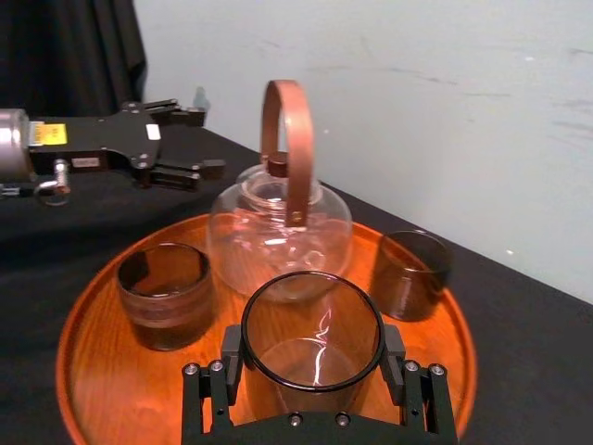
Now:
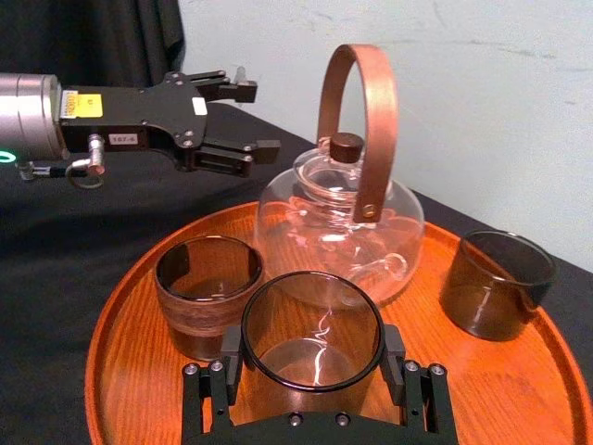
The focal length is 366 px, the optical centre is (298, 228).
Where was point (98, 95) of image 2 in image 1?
[62, 125]
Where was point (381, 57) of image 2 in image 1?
[300, 92]
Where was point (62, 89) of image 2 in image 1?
[29, 120]
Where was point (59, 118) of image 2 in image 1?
[27, 146]
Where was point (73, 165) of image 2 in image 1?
[41, 186]
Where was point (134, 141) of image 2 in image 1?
[95, 164]
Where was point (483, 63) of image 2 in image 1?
[404, 87]
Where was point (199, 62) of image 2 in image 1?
[161, 81]
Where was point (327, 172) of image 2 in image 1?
[267, 186]
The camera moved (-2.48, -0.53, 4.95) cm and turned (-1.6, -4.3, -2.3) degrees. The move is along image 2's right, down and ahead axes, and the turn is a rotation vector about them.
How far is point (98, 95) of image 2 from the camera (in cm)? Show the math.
Same point in image 1: (62, 125)
Lens distortion: small
Corrected for the turn = (62, 125) rotated by (1.6, 4.3, 2.3) degrees = (102, 110)
Parallax in y = 110 − 95 = 15 px
Pixels from centre = 110 − 228 = -118 px
Depth = (focal length × move down − pixels from centre × move ahead) / parallax = (366 × (-0.53) − (-118) × 4.95) / 15 = (-193.98 − (-584.1)) / 15 = 390.12 / 15 = 26.0 cm
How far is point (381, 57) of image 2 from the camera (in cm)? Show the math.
Same point in image 1: (300, 92)
Lens distortion: small
Corrected for the turn = (300, 92) rotated by (1.6, 4.3, 2.3) degrees = (333, 80)
Parallax in x = 333 − 381 = -48 px
Pixels from centre = 333 − 298 = 35 px
Depth = (focal length × move right − pixels from centre × move ahead) / parallax = (366 × (-2.48) − 35 × 4.95) / (-48) = (-907.68 − 173.25) / (-48) = -1080.93 / (-48) = 22.5 cm
